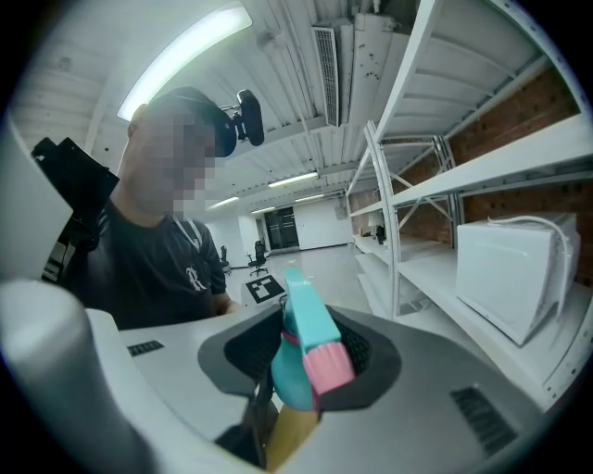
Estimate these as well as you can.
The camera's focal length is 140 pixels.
Operator: Do you think the spot at pixel [258, 319] or the spot at pixel [273, 166] is closer to the camera?
[A] the spot at pixel [258, 319]
[B] the spot at pixel [273, 166]
Robot: A
Operator: Do you think the spot at pixel [331, 209] or the spot at pixel [426, 288] is closer to the camera?
[A] the spot at pixel [426, 288]
[B] the spot at pixel [331, 209]
Robot: A
Operator: Do you think the spot at pixel [246, 190] or the spot at pixel [339, 129] is closer to the camera?
[A] the spot at pixel [246, 190]
[B] the spot at pixel [339, 129]
Robot: B
Operator: Range to the spot at pixel [383, 246]?
[A] 0.84 m
[B] 1.37 m
Robot: B
Operator: Judging from the image, how far is the spot at pixel [258, 319] from the spot at pixel [426, 288]?
[A] 0.75 m
[B] 1.56 m
Robot: A
